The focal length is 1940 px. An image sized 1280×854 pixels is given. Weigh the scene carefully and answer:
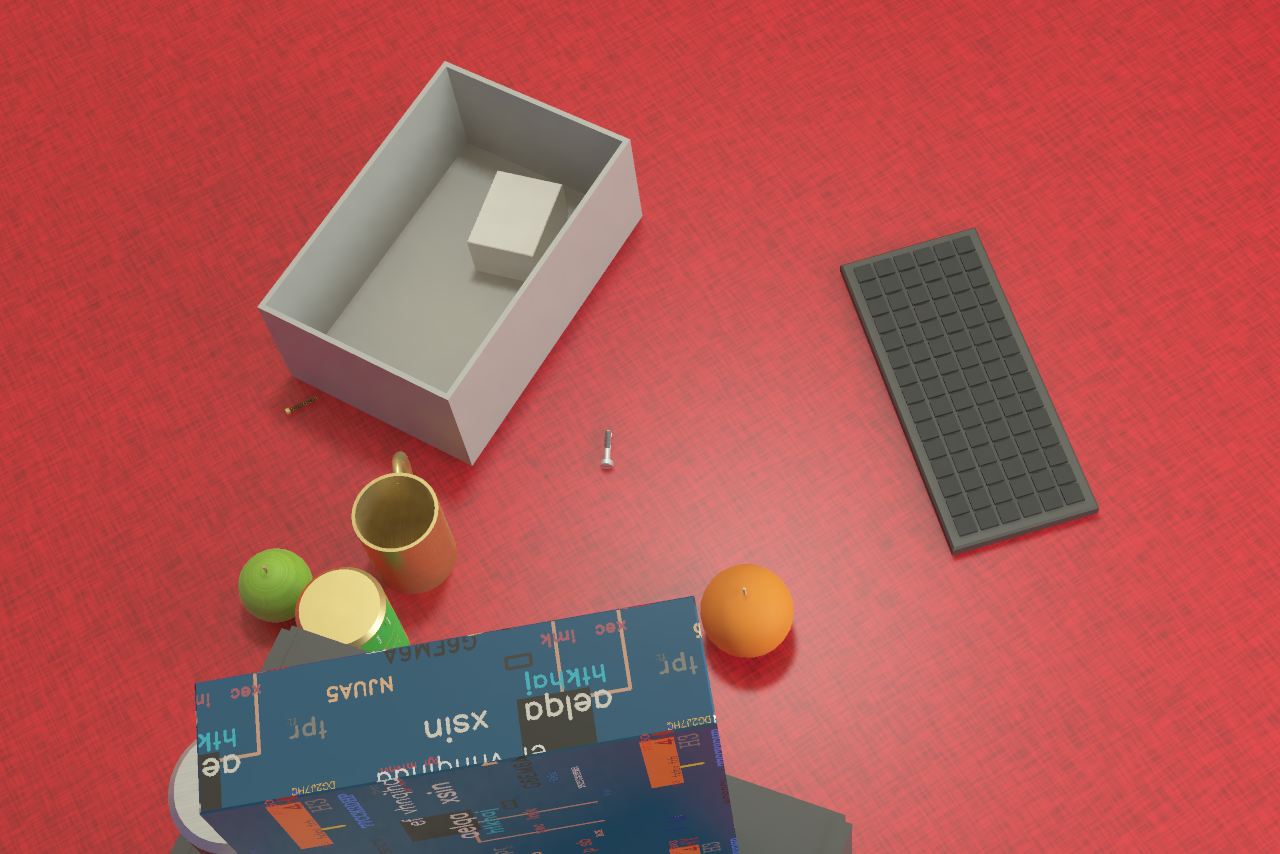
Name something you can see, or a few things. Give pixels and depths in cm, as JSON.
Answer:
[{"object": "box", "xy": [516, 225], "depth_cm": 177.9}, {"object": "bolt", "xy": [607, 452], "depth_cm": 170.8}]

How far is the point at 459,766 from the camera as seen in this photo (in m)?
0.726

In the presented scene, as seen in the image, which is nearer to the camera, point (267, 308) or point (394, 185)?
point (267, 308)

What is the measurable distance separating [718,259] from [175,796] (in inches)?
38.66

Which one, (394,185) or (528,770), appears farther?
(394,185)

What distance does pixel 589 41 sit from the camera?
1941mm

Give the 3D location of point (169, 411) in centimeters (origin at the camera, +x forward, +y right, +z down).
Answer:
(178.0, -43.2, -1.4)

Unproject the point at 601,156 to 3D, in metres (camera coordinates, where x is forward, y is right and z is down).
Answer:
(1.772, -0.035, -0.247)

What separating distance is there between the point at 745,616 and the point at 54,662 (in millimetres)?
602

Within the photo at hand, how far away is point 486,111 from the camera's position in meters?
1.818

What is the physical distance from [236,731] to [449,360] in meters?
1.050

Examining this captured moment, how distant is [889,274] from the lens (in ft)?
5.778

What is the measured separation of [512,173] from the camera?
1869 millimetres

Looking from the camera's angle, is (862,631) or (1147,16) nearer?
(862,631)

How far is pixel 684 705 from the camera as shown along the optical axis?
729 millimetres

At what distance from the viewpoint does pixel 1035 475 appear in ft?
5.415

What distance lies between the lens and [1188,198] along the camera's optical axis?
178.8 cm

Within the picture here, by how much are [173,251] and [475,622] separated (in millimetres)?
503
